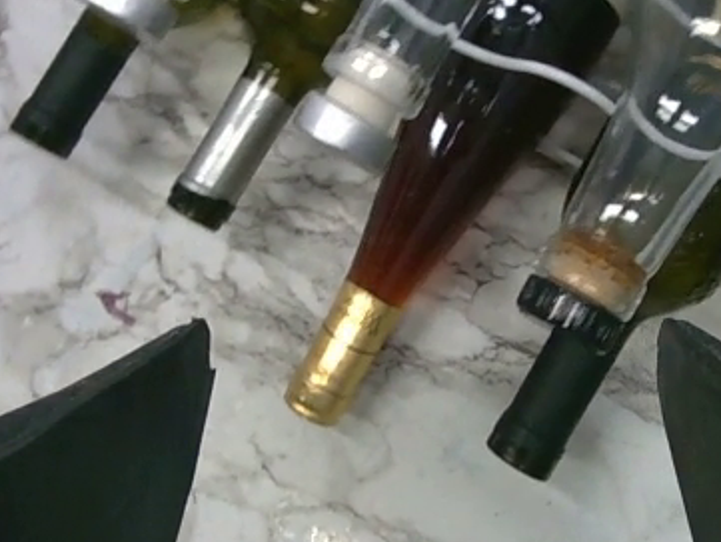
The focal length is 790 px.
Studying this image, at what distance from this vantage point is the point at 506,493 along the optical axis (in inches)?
13.96

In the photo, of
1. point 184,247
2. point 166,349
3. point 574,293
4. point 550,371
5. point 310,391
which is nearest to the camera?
point 166,349

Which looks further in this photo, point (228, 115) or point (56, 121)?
point (56, 121)

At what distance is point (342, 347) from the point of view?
0.347 m

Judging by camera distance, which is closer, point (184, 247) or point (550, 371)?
point (550, 371)

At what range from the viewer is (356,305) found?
346 millimetres

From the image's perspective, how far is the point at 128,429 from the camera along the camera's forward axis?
11.8 cm

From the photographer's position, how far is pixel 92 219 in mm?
437

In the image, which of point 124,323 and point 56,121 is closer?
point 56,121

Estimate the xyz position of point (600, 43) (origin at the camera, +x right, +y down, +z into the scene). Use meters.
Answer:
(0.103, -0.098, 0.323)

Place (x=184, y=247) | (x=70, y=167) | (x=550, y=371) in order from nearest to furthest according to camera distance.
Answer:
(x=550, y=371)
(x=184, y=247)
(x=70, y=167)

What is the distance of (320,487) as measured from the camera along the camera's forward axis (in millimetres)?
380

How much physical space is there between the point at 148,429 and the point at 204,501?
287mm

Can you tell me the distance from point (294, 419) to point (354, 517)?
0.054 m

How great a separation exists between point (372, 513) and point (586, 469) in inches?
3.98

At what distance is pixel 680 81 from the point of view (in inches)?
7.99

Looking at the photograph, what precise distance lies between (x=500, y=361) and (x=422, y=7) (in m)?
0.181

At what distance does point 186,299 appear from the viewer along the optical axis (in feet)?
1.359

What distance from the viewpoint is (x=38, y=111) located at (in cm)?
38.5

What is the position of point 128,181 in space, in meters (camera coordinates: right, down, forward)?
(-0.122, -0.048, 0.435)

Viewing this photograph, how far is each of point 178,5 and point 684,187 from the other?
0.592ft

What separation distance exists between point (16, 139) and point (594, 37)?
0.322m

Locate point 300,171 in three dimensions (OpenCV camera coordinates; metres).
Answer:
(-0.030, -0.051, 0.408)
